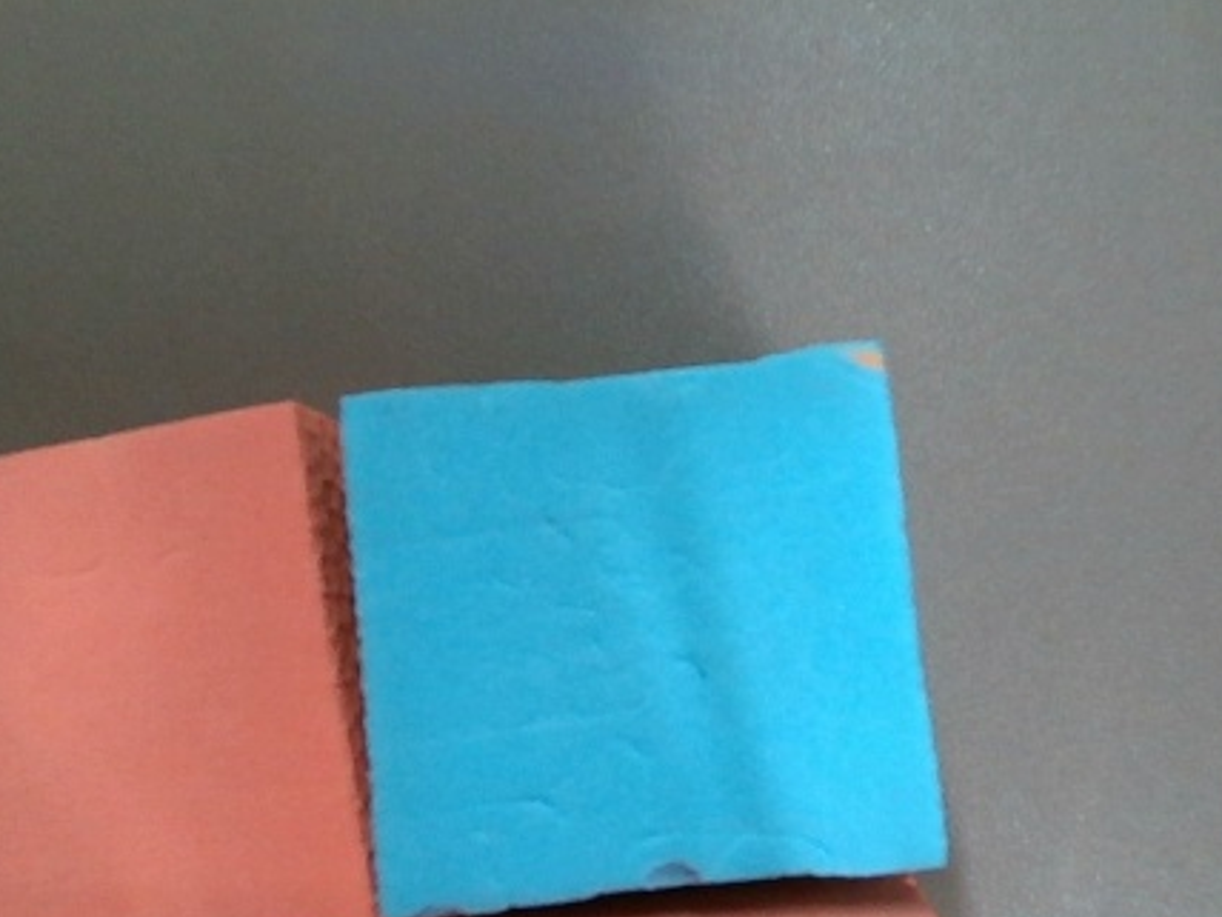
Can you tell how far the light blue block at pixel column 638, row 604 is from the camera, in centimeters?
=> 12.0
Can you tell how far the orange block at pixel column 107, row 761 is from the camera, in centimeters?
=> 11.6
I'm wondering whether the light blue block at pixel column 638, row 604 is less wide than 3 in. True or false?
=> True.
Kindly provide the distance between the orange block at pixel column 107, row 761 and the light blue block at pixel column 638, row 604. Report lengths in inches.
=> 2.3
